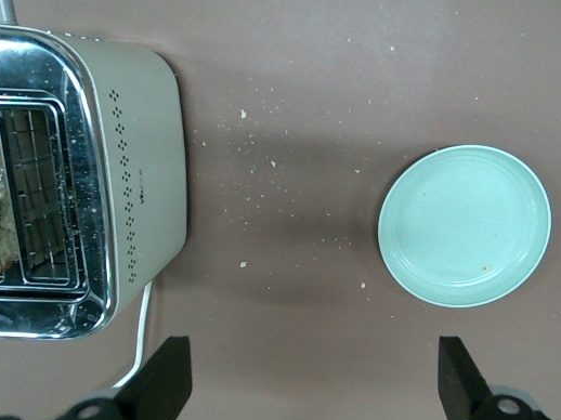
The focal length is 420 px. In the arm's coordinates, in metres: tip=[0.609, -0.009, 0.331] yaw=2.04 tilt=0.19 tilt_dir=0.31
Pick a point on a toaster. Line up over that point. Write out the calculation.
Toaster: at (90, 189)
Where the gripper would land: (342, 161)
Gap right in the picture ≈ -0.182 m
Gap up in the picture ≈ 0.021 m, ignoring height (the point only appears below the landing spot because of the viewpoint)
Picture right, in the arm's axes = (cos(yaw), sin(yaw)) = (cos(2.04), sin(2.04)) = (-0.452, 0.892)
Picture up, in the arm's axes = (-sin(yaw), cos(yaw)) = (-0.892, -0.452)
Move = gap right · picture right + gap up · picture up = -0.182 · (-0.452, 0.892) + 0.021 · (-0.892, -0.452) = (0.064, -0.172) m
New position = tip + move = (0.609, -0.009) + (0.064, -0.172) = (0.673, -0.181) m
Distance to move = √(0.064² + (-0.172)²) = 0.184 m
Lined up already (within 0.02 m)? 0.184 ≥ 0.02, so no
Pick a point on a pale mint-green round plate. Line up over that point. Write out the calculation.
Pale mint-green round plate: at (465, 222)
Where the gripper would land: (342, 161)
Gap right in the picture ≈ 0.146 m
Gap up in the picture ≈ -0.075 m
Picture right, in the arm's axes = (cos(yaw), sin(yaw)) = (cos(2.04), sin(2.04)) = (-0.452, 0.892)
Picture up, in the arm's axes = (-sin(yaw), cos(yaw)) = (-0.892, -0.452)
Move = gap right · picture right + gap up · picture up = 0.146 · (-0.452, 0.892) + (-0.075) · (-0.892, -0.452) = (0.001, 0.164) m
New position = tip + move = (0.609, -0.009) + (0.001, 0.164) = (0.610, 0.155) m
Distance to move = √(0.001² + 0.164²) = 0.164 m
Lined up already (within 0.02 m)? 0.164 ≥ 0.02, so no
